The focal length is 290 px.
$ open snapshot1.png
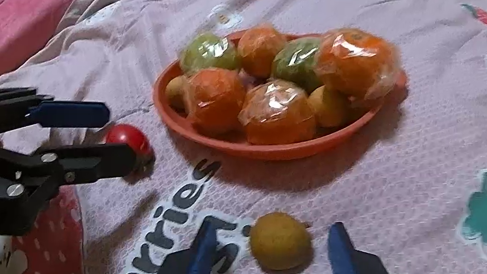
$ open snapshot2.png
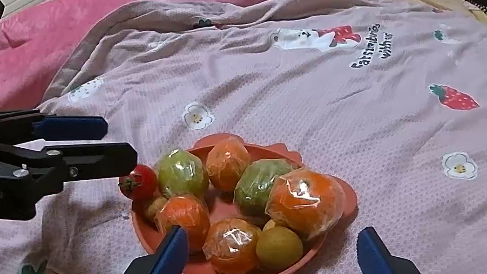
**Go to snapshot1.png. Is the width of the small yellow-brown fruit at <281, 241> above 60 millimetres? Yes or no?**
No.

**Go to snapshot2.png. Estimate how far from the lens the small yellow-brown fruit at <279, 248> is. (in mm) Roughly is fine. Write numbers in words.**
One hundred fifty-five millimetres.

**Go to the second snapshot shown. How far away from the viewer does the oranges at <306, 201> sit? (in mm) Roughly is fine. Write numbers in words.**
One hundred fifty-six millimetres.

